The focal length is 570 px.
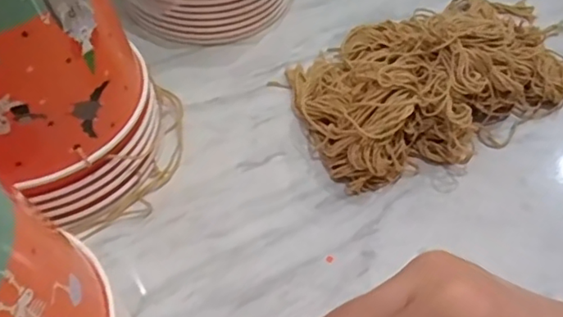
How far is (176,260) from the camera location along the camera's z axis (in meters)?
0.414

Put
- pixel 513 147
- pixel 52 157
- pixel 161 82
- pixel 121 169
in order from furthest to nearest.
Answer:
pixel 161 82
pixel 513 147
pixel 121 169
pixel 52 157

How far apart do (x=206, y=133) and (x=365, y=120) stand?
0.138 meters

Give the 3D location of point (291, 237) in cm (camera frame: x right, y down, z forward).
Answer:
(0.9, 5.8, 42.3)

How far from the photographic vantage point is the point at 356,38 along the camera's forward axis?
503 millimetres

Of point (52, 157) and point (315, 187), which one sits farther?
point (315, 187)

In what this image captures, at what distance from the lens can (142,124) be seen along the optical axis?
43.1 cm

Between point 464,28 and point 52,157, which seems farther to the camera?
point 464,28

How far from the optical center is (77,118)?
37.1 cm

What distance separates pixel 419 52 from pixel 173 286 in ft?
0.827

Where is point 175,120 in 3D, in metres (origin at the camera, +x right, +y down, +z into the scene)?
(-0.086, -0.032, 0.483)

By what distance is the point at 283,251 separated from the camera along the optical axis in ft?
1.368

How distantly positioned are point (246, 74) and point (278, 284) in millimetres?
207

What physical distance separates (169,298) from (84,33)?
0.592 ft

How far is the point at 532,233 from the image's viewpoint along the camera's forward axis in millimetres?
420

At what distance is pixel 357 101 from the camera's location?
42.0cm

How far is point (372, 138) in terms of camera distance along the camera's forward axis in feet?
1.347

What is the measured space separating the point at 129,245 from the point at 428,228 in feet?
0.716

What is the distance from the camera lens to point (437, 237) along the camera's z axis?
1.378 ft

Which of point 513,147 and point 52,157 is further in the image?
point 513,147

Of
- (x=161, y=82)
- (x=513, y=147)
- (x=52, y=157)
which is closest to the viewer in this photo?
(x=52, y=157)

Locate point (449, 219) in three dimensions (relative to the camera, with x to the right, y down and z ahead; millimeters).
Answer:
(131, 47, 429)

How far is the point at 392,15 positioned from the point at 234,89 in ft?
0.618
